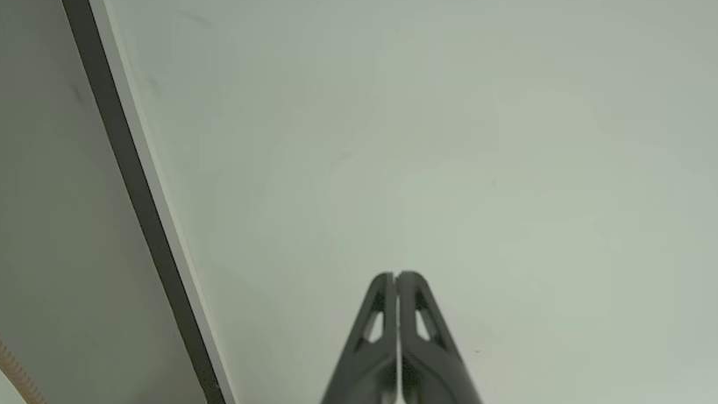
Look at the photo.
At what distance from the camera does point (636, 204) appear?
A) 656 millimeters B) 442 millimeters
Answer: A
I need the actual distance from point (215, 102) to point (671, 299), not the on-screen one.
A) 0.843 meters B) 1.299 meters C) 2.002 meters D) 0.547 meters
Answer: A
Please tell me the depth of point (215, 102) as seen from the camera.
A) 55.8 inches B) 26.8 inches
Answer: B
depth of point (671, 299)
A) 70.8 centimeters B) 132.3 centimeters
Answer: A
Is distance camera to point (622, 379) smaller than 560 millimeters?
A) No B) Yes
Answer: A
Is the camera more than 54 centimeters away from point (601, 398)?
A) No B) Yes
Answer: B
